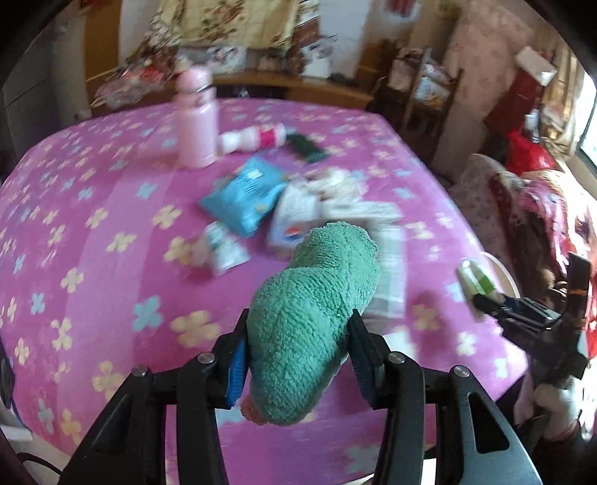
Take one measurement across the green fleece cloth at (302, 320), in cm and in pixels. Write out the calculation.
Real size: about 5.0 cm
Opposite edges: (251, 299), (347, 340)
Apparent size = sqrt((347 - 251)^2 + (340 - 299)^2) = 104 px
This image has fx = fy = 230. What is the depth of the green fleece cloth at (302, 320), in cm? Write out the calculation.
Distance from the camera = focal length * real size / apparent size = 230 * 5.0 / 104 = 11.1 cm
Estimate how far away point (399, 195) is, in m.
0.388
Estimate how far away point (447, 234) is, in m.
0.352
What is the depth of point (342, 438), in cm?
15.5
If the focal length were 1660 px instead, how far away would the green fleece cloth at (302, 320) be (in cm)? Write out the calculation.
Distance from the camera = focal length * real size / apparent size = 1660 * 5.0 / 104 = 79.8 cm
